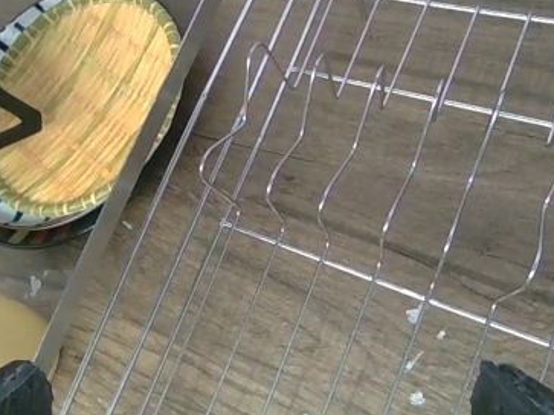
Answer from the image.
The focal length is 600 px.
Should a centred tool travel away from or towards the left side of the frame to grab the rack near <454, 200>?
away from
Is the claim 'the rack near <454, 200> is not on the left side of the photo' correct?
yes
